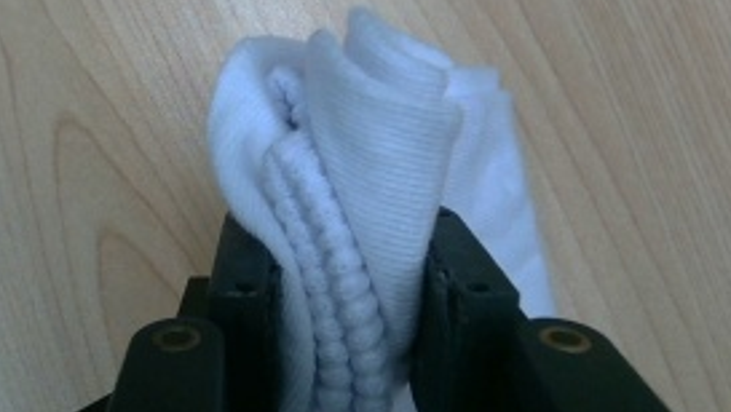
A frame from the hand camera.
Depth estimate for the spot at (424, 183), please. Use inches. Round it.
4 in
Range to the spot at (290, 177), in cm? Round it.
9 cm
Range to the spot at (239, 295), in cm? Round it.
8 cm
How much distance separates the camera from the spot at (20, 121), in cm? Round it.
13 cm
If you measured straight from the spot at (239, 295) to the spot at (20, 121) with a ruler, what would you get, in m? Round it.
0.09 m
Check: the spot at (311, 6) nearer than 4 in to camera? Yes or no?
no
